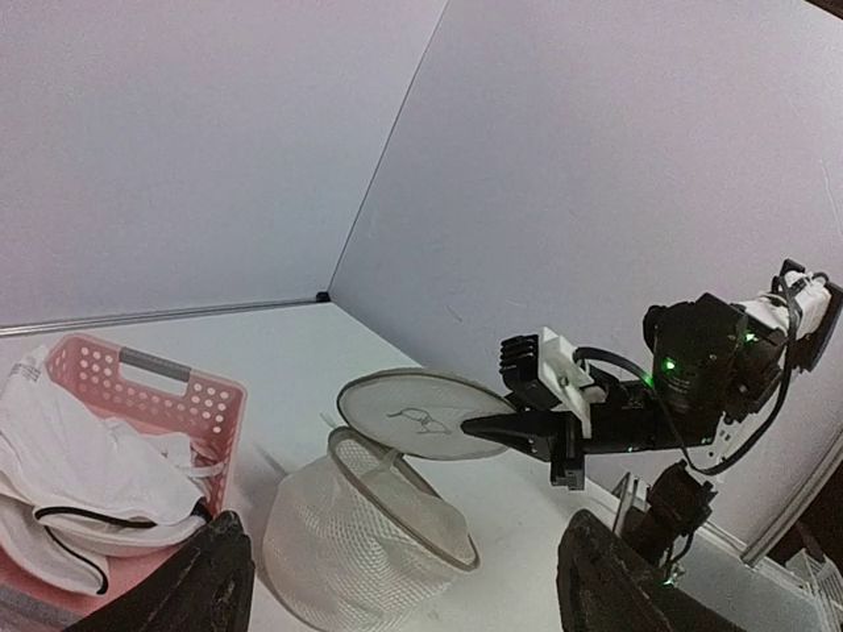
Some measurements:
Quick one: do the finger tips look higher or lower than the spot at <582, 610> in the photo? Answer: higher
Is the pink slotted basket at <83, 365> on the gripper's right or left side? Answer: left
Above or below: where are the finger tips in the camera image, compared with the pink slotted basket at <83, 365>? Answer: below
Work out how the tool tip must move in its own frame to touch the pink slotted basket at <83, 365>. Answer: 34.2 cm left, 13.1 cm down, 26.1 cm forward
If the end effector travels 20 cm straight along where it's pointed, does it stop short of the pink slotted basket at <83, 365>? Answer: yes
